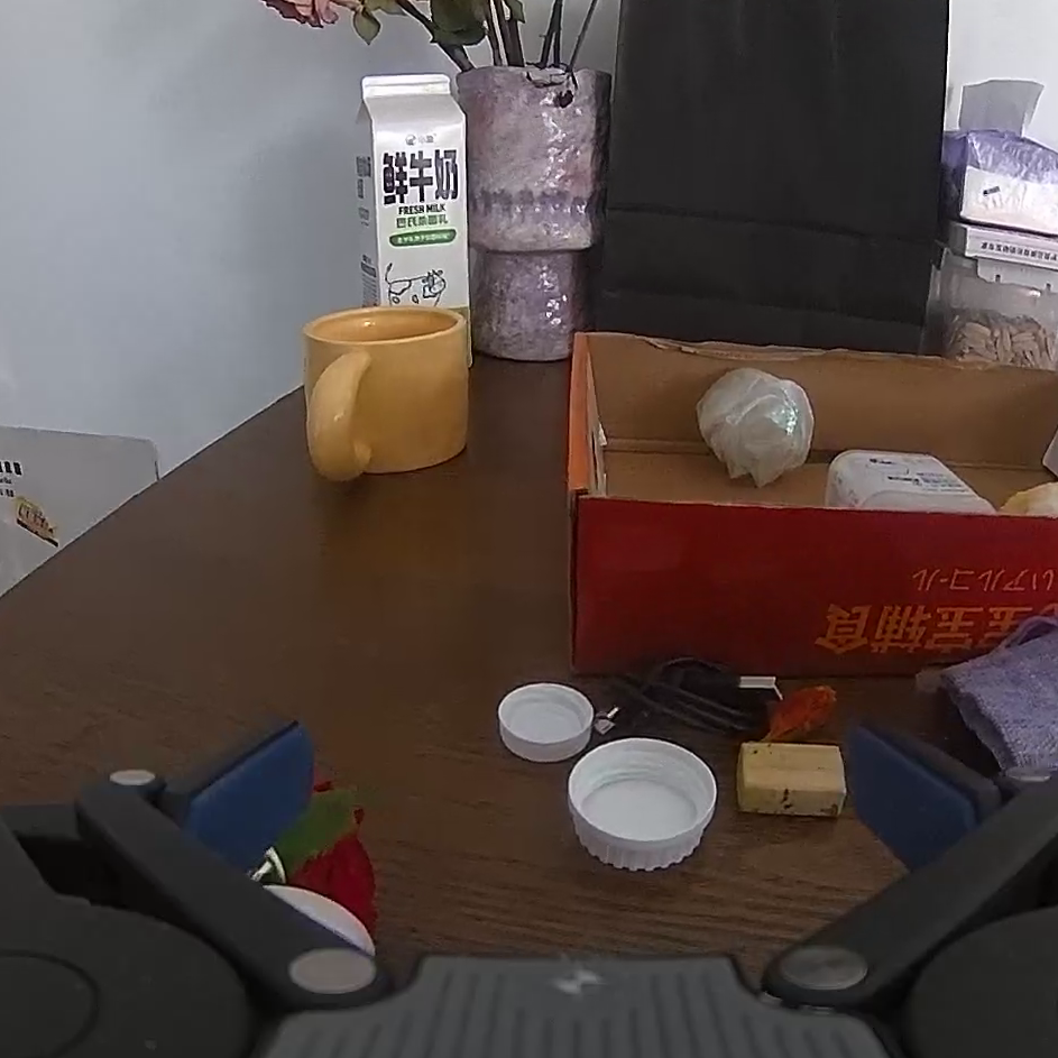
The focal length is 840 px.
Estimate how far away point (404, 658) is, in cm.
30.3
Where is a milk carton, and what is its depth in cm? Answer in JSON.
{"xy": [414, 128], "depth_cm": 55.6}
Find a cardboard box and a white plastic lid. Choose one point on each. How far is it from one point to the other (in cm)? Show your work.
Cardboard box: at (688, 563), depth ≈ 27.0 cm
White plastic lid: at (544, 720), depth ≈ 25.8 cm
Gap in the image plane ≈ 6.7 cm
Depth gap = 27.0 - 25.8 = 1.2 cm
Total distance = sqrt(gap in the image plane^2 + depth gap^2) = sqrt(6.7^2 + 1.2^2) = 6.8 cm
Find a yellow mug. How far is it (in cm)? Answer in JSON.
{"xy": [383, 370], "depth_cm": 42.8}
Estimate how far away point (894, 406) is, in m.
0.476
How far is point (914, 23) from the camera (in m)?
0.496
